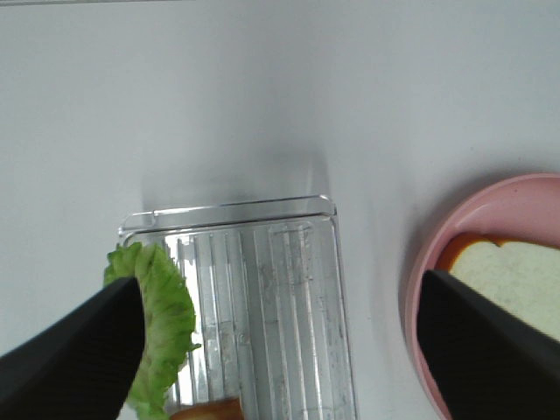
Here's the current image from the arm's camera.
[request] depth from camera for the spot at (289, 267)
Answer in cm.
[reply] about 31.8cm
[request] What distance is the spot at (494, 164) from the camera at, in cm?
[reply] about 33.9cm
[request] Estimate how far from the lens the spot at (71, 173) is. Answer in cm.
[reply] about 30.4cm
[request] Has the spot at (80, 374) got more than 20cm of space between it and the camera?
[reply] nope
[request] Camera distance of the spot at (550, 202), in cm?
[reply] about 33.0cm
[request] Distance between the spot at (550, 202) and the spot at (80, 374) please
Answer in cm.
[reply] about 34.7cm
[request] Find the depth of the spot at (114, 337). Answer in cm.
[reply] about 10.1cm
